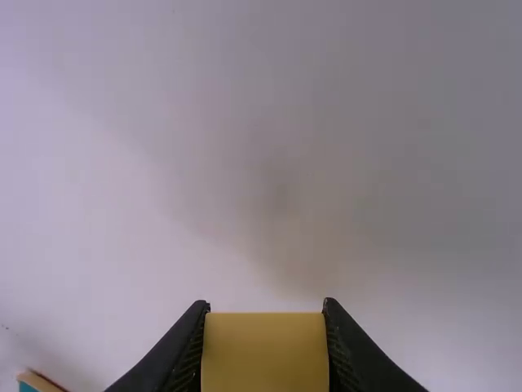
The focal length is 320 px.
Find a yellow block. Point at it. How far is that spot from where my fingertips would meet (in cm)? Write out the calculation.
Where the fingertips would meet: at (264, 317), depth ~ 9.5 cm
Yellow block: at (254, 351), depth ~ 7.9 cm
Ahead = object depth - fingertip depth = 7.9 - 9.5 = -1.6 cm
Right of the fingertips ~ -0.2 cm
Down from the fingertips ~ 0.3 cm
Total distance = sqrt(ahead**2 + right**2 + down**2) = sqrt((-1.6)**2 + (-0.2)**2 + 0.3**2) = 1.6 cm
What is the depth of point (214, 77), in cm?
9.8
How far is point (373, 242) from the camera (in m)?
0.11
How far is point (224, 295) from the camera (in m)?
0.16
